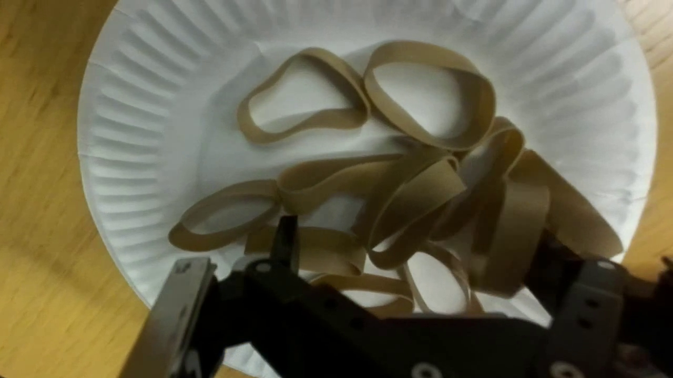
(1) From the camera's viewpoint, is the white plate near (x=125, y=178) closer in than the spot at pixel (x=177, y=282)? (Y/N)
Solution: N
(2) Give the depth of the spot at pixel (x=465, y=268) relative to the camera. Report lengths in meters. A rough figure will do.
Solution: 0.16 meters
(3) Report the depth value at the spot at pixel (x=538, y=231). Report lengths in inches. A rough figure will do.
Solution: 5 inches
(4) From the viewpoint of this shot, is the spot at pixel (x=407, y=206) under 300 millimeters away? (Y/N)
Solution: Y
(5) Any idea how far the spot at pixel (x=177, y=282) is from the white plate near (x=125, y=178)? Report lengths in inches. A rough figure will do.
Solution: 3 inches
